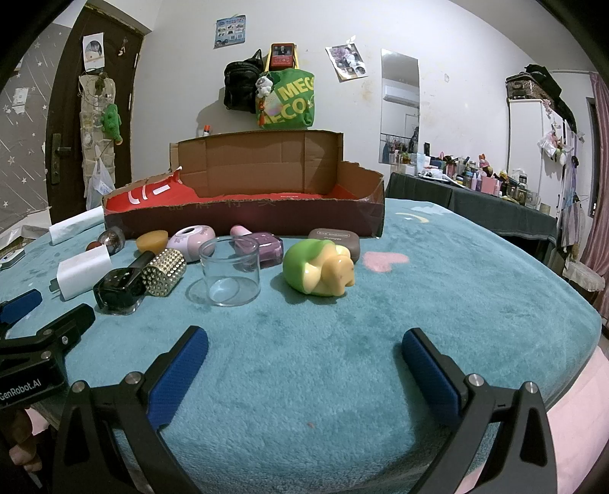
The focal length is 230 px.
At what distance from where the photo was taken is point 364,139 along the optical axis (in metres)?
1.313

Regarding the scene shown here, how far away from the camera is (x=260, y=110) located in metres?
1.069

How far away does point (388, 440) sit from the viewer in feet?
0.205

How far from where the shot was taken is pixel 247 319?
0.417ft

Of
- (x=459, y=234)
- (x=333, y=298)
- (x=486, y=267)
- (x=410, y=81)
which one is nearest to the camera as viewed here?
(x=333, y=298)

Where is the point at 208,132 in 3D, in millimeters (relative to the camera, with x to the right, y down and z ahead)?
(-585, -788, 1154)

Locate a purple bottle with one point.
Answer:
[261,246]

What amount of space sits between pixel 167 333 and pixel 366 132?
154.7 centimetres

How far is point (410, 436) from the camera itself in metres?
0.063

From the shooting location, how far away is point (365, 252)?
0.716 ft

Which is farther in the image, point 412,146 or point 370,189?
point 412,146

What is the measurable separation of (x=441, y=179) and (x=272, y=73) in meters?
1.151

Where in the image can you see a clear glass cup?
(229,272)

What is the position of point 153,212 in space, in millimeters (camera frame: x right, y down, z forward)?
(-172, -57, 219)

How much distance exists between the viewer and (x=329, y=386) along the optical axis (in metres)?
0.088

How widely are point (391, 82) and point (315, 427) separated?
175.0 cm

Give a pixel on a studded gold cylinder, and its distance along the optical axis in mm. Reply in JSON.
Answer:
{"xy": [166, 272], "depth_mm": 136}

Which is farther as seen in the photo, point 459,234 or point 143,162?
point 143,162

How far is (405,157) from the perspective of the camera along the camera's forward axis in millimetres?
1327

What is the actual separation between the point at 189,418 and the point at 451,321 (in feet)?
0.492

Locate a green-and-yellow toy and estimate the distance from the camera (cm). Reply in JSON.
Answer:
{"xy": [320, 272], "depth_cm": 14.0}

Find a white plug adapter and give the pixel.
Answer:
(82, 272)

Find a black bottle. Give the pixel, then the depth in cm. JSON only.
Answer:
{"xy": [121, 288], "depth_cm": 11.3}
